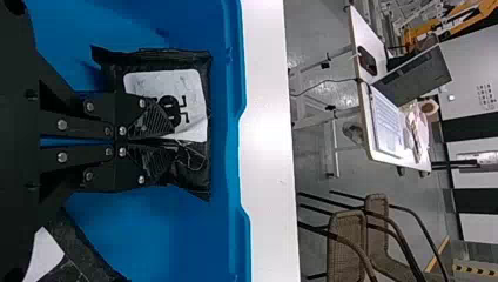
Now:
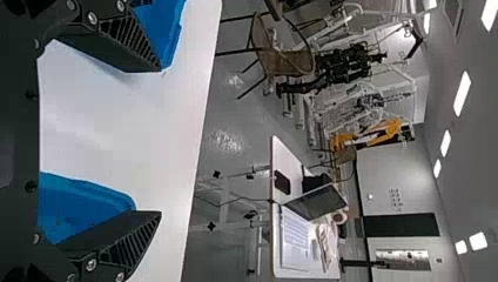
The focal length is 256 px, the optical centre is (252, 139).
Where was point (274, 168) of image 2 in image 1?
[357, 44]
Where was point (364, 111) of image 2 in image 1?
out of view
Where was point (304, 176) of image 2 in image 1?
[388, 59]
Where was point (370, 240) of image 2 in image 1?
[450, 145]
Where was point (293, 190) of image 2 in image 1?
[379, 71]
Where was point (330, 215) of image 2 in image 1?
[418, 106]
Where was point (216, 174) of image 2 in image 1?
hidden
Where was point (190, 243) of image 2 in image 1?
hidden
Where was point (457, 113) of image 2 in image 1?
out of view
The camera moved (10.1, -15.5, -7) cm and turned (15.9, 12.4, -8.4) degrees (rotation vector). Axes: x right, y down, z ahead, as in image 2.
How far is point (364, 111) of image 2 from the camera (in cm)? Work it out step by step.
In image 1: out of view, so can't triangulate
Depth ≈ 449.5 cm
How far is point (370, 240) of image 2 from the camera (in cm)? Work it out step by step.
In image 1: (450, 145)
Lens distortion: small
Corrected for the turn = (450, 145) rotated by (-15.9, -12.4, 8.4) degrees = (374, 236)
Shift in x = 374 - 370 = 4 px, too small to triangulate
Depth ≈ 682.9 cm
